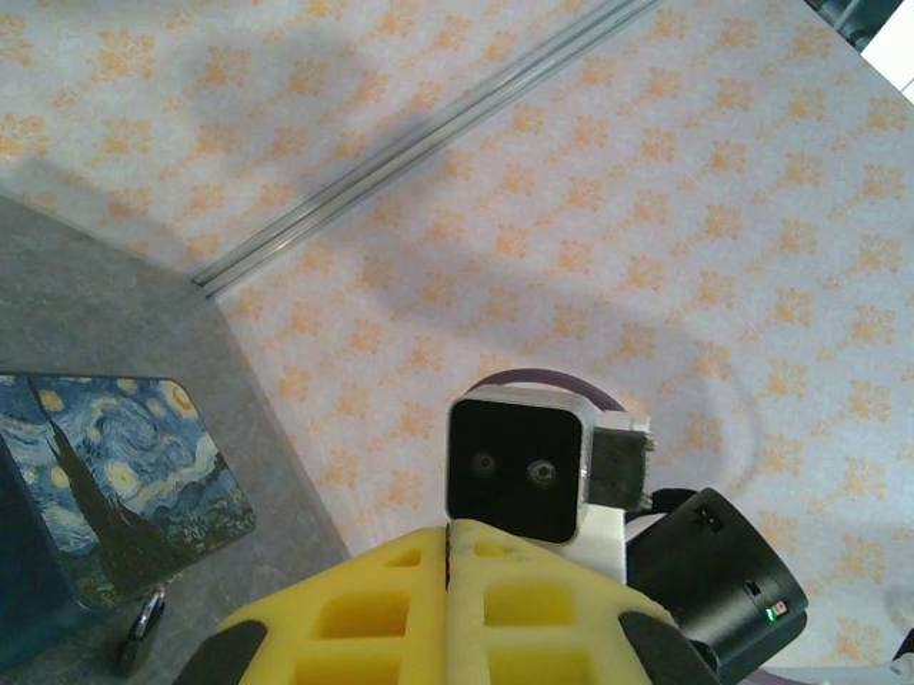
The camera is 28 centimetres above the table.
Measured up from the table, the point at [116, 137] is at 9 centimetres.
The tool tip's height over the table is 26 centimetres.
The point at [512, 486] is 26 centimetres above the table.
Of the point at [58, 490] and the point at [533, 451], the point at [58, 490] is lower.
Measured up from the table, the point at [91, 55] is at 14 centimetres.
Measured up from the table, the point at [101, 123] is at 9 centimetres.
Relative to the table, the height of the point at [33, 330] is 0 centimetres.
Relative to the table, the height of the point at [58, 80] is 10 centimetres.
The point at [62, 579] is 7 centimetres above the table.
